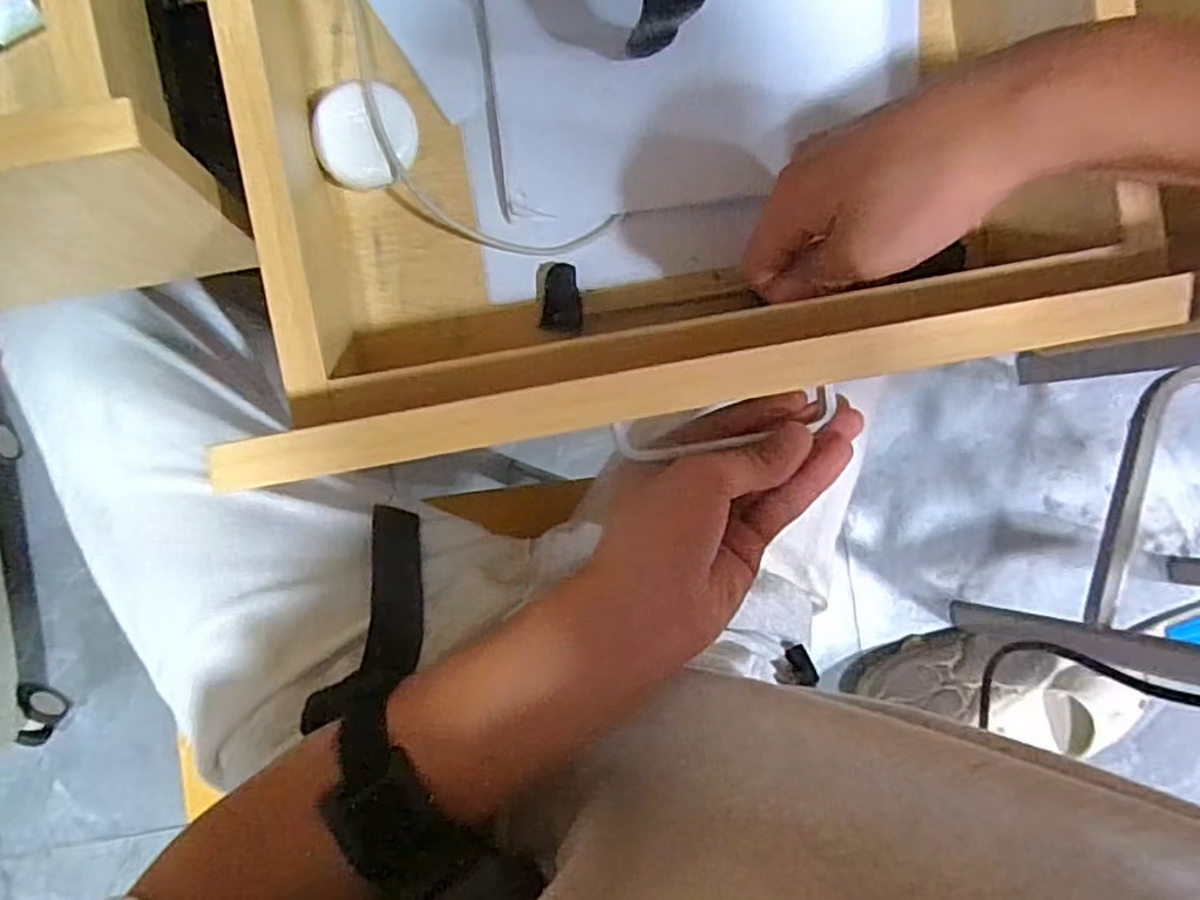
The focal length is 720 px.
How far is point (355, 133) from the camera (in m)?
0.34
